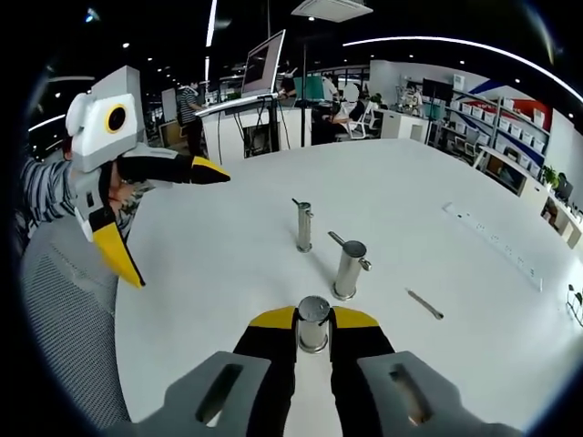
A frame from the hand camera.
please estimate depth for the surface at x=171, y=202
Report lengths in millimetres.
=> 329 mm.
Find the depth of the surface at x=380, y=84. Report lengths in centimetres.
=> 413.4 cm.
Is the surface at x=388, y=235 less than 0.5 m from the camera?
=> Yep.
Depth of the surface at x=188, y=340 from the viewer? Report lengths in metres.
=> 0.134 m.
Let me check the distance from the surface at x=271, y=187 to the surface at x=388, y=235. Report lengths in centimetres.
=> 22.9 cm.
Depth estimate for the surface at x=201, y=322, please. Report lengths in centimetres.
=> 15.2 cm.
